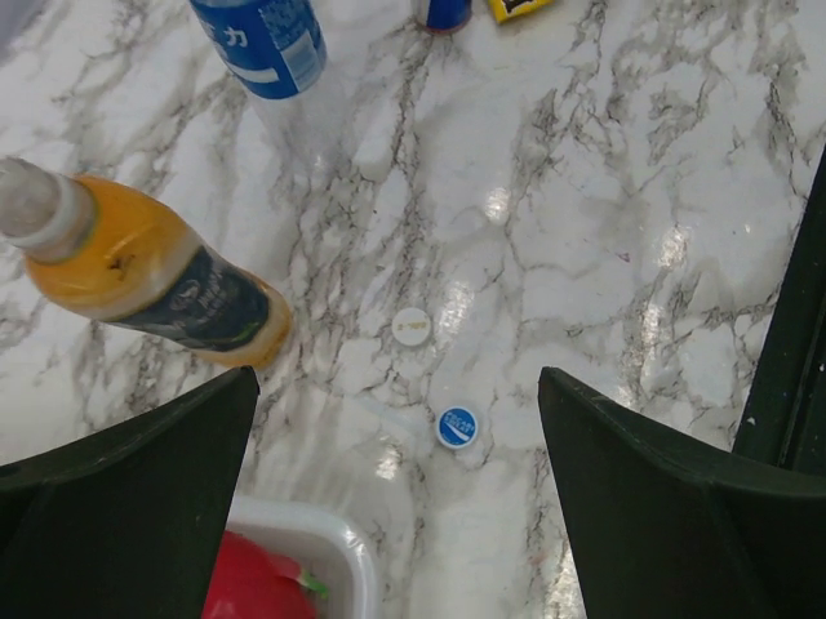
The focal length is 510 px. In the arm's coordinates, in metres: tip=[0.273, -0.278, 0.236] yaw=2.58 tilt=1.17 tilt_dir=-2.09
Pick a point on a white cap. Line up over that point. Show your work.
White cap: pixel (39, 199)
Where the gripper would land: (437, 430)
Error right in the picture ≈ -0.131 m
Error up in the picture ≈ 0.068 m
Picture right, in the arm's axes = (cos(yaw), sin(yaw)) = (cos(2.58), sin(2.58)) = (-0.846, 0.533)
Picture up, in the arm's axes = (-sin(yaw), cos(yaw)) = (-0.533, -0.846)
Move = error right × picture right + error up × picture up = -0.131 × (-0.846, 0.533) + 0.068 × (-0.533, -0.846) = (0.075, -0.127) m
Goal = tip + move = (0.273, -0.278) + (0.075, -0.127) = (0.348, -0.405) m
Distance to move = √(0.075² + (-0.127)²) = 0.147 m
Lined up before moving (within 0.02 m)? 0.147 ≥ 0.02, so no
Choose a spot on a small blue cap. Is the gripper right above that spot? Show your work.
Small blue cap: pixel (457, 428)
Where the gripper would land: (437, 430)
Error right in the picture ≈ 0.013 m
Error up in the picture ≈ 0.001 m
Picture right, in the arm's axes = (cos(yaw), sin(yaw)) = (cos(2.58), sin(2.58)) = (-0.846, 0.533)
Picture up, in the arm's axes = (-sin(yaw), cos(yaw)) = (-0.533, -0.846)
Move = error right × picture right + error up × picture up = 0.013 × (-0.846, 0.533) + 0.001 × (-0.533, -0.846) = (-0.012, 0.006) m
Goal = tip + move = (0.273, -0.278) + (-0.012, 0.006) = (0.261, -0.272) m
Distance to move = √((-0.012)² + 0.006²) = 0.013 m
Lined up (within 0.02 m)? 0.013 < 0.02, so yes
